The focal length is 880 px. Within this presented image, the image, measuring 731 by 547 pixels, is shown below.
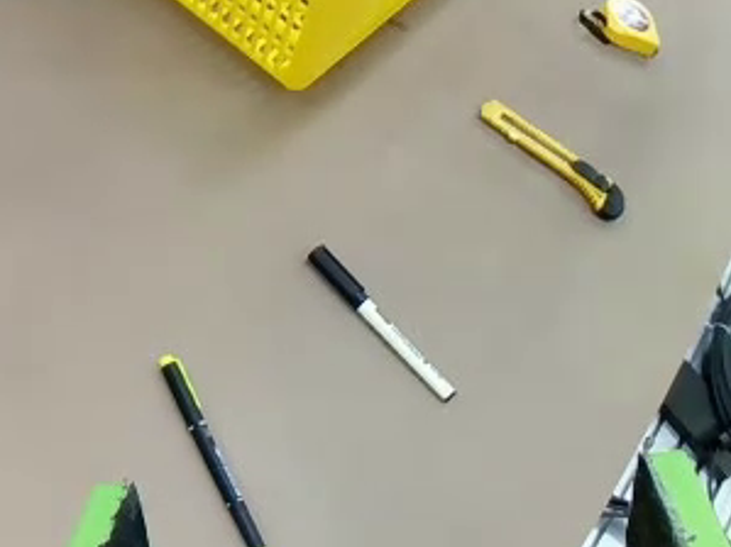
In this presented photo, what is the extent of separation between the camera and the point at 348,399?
572 millimetres

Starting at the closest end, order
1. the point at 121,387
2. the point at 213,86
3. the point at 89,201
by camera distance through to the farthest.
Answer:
the point at 121,387 → the point at 89,201 → the point at 213,86

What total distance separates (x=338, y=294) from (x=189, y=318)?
4.18 inches

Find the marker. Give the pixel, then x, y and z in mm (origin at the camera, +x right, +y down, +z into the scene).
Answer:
(380,321), at (10, 33, 600)

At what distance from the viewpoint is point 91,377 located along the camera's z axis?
0.522 meters

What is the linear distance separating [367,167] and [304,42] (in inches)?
4.38

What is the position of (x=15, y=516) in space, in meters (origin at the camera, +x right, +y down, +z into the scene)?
(-0.201, 0.141, 0.469)

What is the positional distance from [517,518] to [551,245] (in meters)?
0.226

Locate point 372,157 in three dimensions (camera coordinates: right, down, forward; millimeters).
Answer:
(6, -89, 670)

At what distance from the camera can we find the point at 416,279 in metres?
0.634

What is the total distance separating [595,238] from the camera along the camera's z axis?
2.328 ft

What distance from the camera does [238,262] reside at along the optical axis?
592 millimetres

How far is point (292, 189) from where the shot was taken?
63.3cm

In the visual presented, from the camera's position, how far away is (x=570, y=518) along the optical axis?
58.6 centimetres

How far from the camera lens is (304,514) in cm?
52.8

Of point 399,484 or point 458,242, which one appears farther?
point 458,242

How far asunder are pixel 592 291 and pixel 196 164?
0.321m
